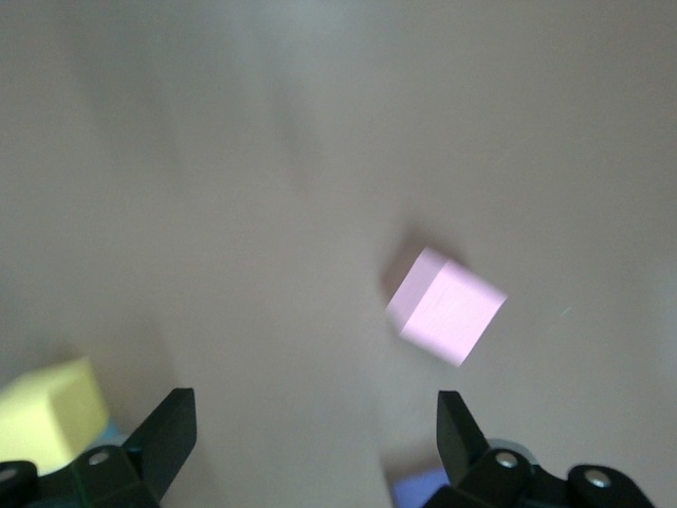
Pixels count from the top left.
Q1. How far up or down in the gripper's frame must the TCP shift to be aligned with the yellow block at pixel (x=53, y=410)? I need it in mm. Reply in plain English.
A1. You'd move 70 millimeters down.

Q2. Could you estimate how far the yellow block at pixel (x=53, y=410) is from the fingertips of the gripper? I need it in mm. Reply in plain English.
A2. 270 millimeters in a straight line.

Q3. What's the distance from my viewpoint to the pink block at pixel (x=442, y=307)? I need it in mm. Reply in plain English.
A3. Roughly 317 millimeters from the viewpoint.

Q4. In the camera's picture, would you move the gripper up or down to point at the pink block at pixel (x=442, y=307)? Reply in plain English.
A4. Looks like up.

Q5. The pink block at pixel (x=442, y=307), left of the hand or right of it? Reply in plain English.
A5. Right, I think.

